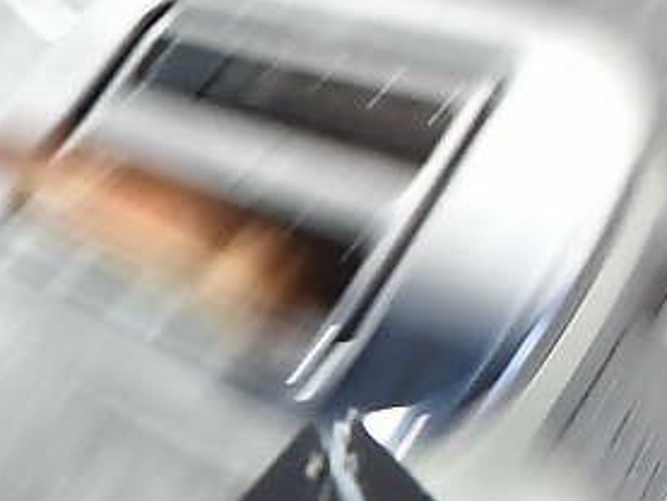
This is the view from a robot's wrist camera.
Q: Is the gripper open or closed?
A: The gripper looks closed or nearly closed, with its dark tips close together.
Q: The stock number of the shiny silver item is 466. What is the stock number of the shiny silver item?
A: Stock number 466
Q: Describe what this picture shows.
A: A blurry close view shows a shiny silver object with long dark slots and an orange-brown patch, with dark gripper tips at the bottom edge.
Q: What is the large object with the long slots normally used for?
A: It looks like a toaster, which is used for toasting slices of bread.
Q: Tell me the distance from the viewpoint to point [73, 367]. Round it.
A: about 58 cm
Q: What distance is there between point [492, 112] and the toaster at [557, 177]? Round it.
A: about 3 cm
